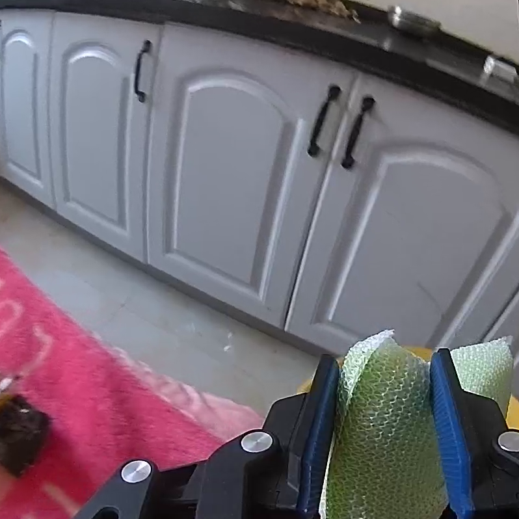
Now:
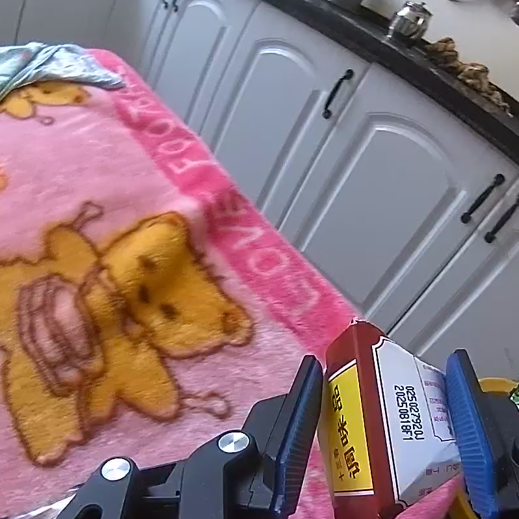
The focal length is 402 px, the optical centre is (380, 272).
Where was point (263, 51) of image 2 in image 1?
[72, 61]
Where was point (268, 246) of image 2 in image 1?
[2, 300]
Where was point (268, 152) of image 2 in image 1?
[108, 160]
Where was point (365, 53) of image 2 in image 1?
[155, 17]
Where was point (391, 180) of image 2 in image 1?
[223, 139]
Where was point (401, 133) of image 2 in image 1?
[214, 84]
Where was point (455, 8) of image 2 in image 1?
out of view
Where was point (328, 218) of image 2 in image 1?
[183, 205]
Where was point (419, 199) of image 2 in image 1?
[258, 148]
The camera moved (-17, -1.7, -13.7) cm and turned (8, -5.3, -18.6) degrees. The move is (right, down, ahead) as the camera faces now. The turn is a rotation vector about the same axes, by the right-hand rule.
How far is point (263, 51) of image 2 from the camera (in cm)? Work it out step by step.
Same point in image 1: (72, 61)
Lens distortion: too large to triangulate
Depth by eye ≈ 88.4 cm
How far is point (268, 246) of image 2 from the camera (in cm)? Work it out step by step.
Same point in image 1: (2, 300)
Lens distortion: too large to triangulate
Depth by eye ≈ 38.0 cm
